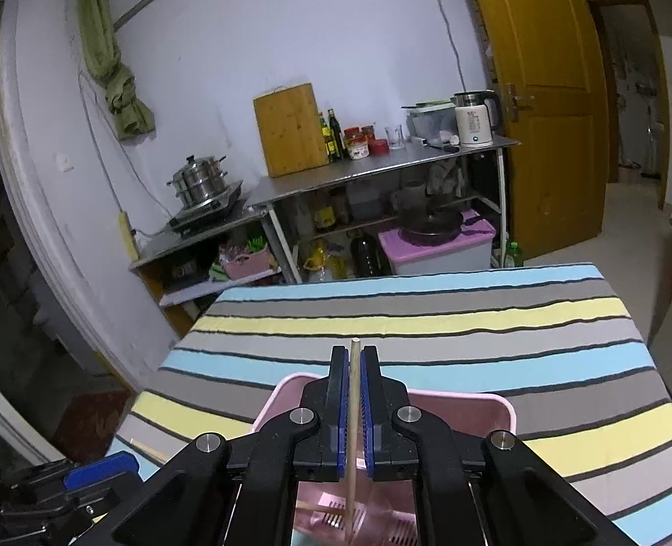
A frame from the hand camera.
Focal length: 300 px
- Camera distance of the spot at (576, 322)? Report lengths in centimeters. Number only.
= 29.5
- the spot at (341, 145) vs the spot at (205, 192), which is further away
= spot at (341, 145)
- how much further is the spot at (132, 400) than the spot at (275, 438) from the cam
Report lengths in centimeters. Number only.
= 108.6
